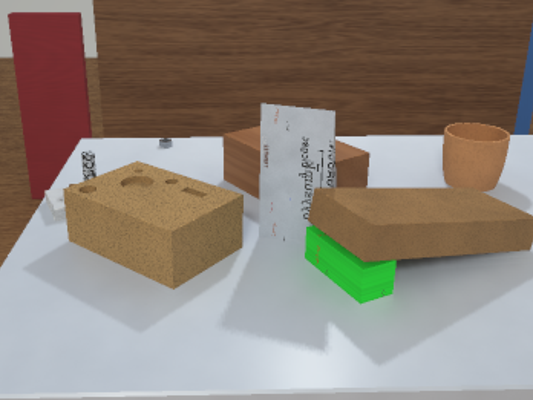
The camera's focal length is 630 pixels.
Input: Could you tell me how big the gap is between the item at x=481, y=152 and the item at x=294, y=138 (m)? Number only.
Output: 0.18
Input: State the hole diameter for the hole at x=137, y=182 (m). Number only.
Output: 0.03
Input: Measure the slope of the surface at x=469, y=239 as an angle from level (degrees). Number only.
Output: 90
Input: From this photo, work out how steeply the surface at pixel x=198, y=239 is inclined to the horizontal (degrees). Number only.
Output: 90
